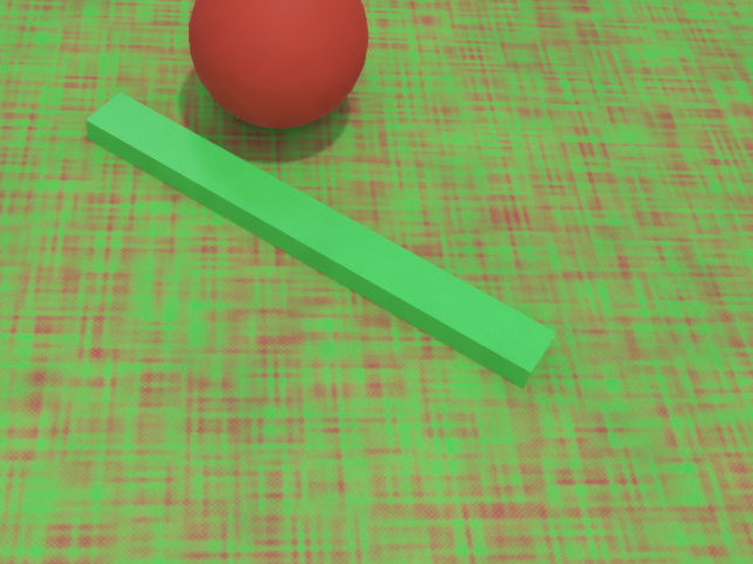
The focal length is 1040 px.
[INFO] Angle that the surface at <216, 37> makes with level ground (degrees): 63
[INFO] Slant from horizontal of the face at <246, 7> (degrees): 37
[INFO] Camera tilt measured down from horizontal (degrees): 51
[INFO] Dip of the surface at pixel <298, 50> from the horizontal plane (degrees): 61
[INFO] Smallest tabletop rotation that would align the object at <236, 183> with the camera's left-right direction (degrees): 31
